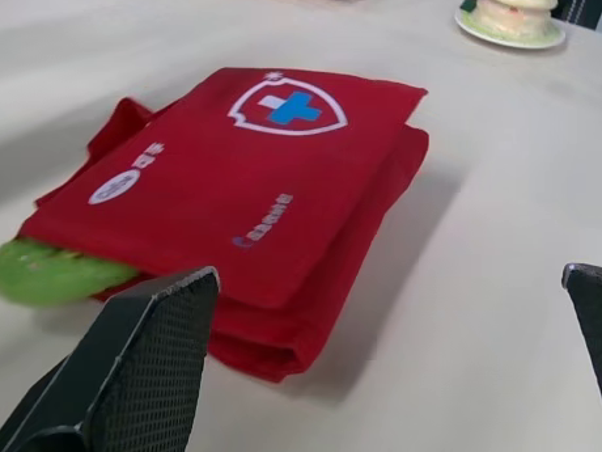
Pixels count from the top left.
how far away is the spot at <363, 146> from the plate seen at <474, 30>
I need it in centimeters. 34.8 cm
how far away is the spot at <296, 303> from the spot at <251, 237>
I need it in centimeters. 3.4 cm
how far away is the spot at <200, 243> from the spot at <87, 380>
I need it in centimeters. 15.4 cm
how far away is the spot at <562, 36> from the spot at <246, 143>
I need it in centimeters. 43.4 cm
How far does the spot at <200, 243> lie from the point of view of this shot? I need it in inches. 8.5 in
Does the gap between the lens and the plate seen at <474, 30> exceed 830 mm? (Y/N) N
